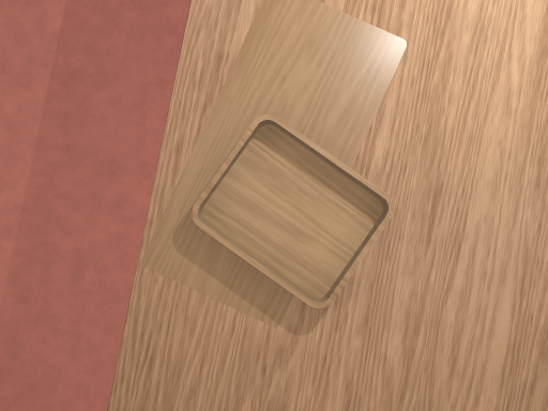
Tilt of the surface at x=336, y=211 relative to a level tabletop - 0°
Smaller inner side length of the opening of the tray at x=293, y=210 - 17.2 centimeters
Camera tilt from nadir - 2°
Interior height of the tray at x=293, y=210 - 2.7 centimeters
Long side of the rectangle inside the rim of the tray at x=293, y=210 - 21.7 centimeters
